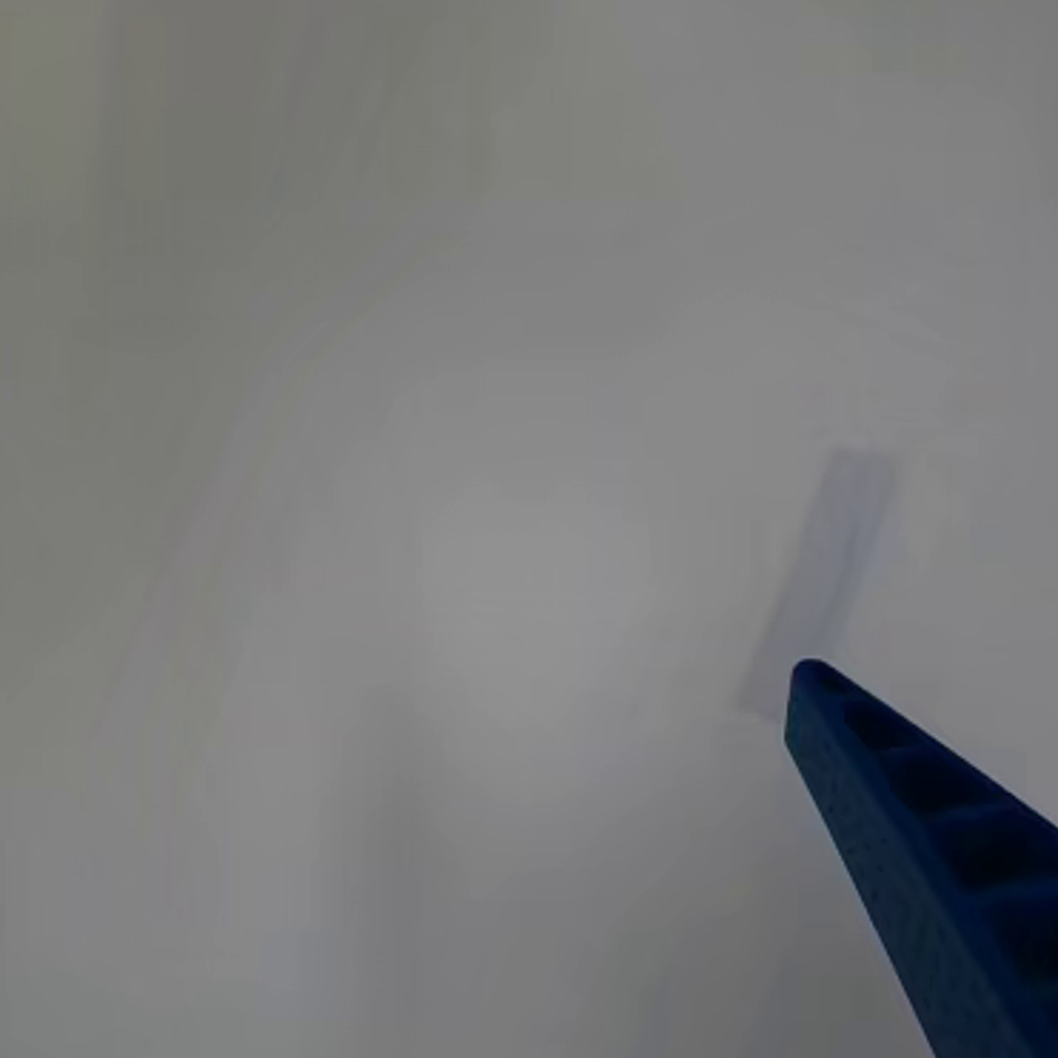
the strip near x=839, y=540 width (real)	2.0 cm.
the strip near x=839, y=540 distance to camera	32.2 cm.
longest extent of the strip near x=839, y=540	8.4 cm.
